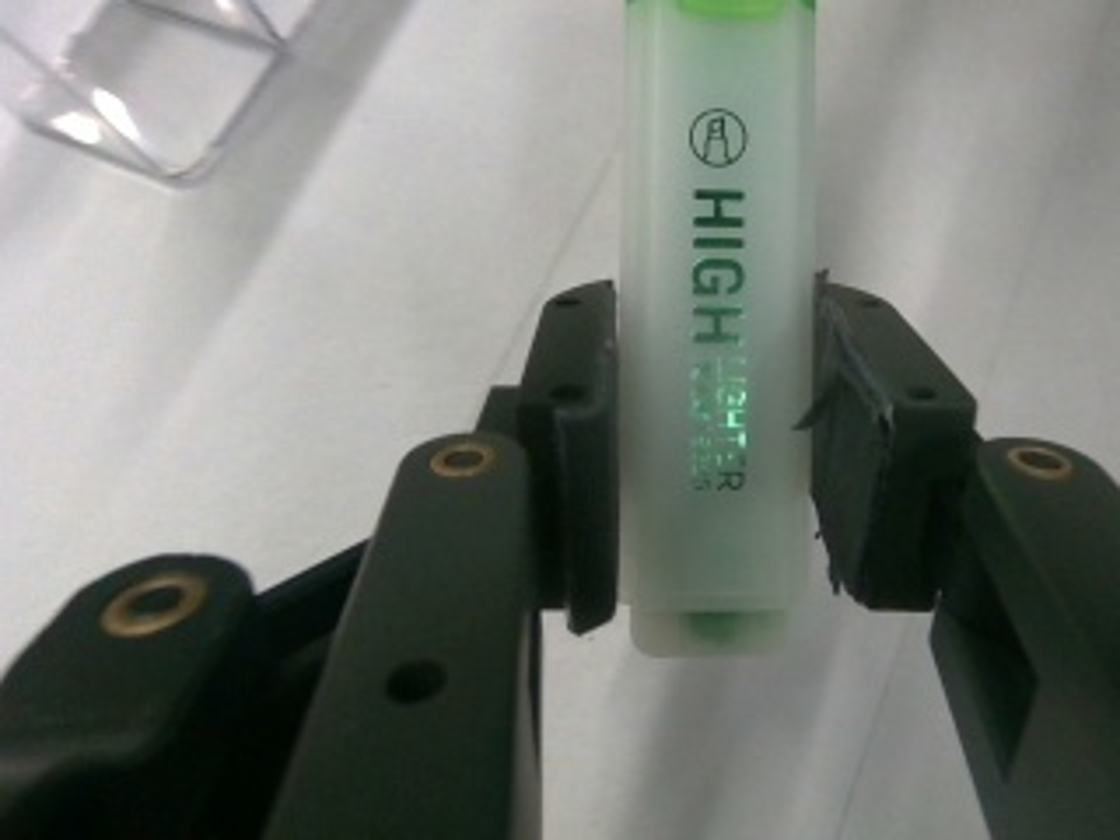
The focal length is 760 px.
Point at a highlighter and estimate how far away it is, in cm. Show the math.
Position in the image: (719, 351)
Edges: (617, 329), (810, 329)
Apparent size = 810 - 617 = 193 px
Actual size ≈ 2.2 cm
Distance from the camera = focal length · actual size / apparent size = 760 · 2.2 / 193 = 8.7 cm
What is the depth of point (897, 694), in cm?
13.2
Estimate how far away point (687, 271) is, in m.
0.083
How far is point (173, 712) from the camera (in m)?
0.048
